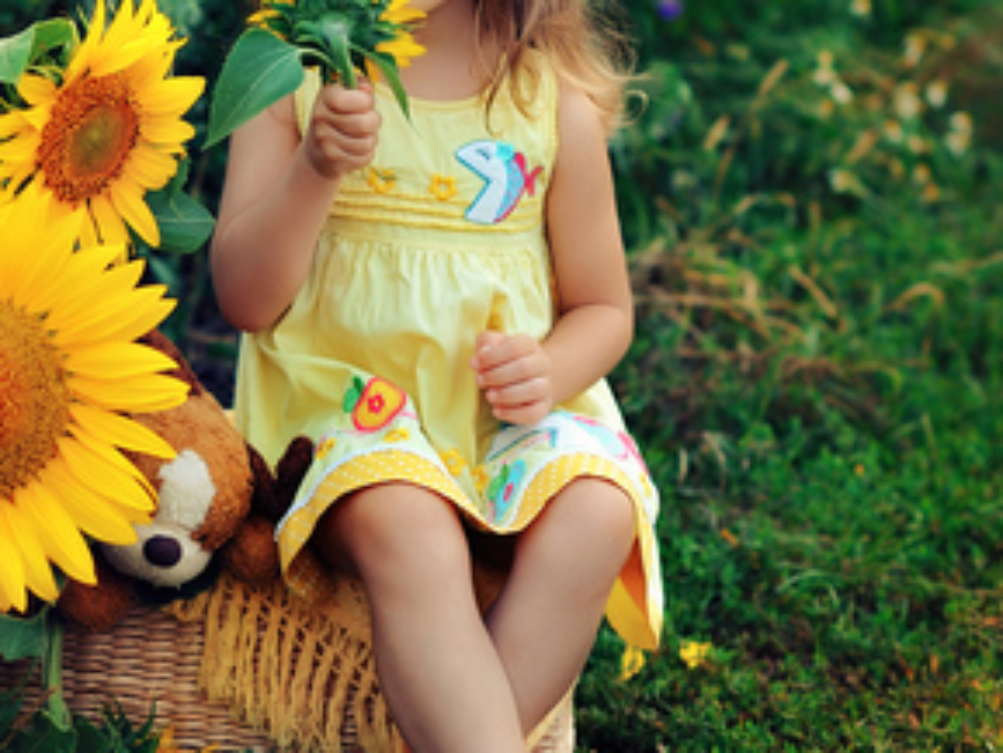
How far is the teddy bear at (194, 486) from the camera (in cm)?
195.1
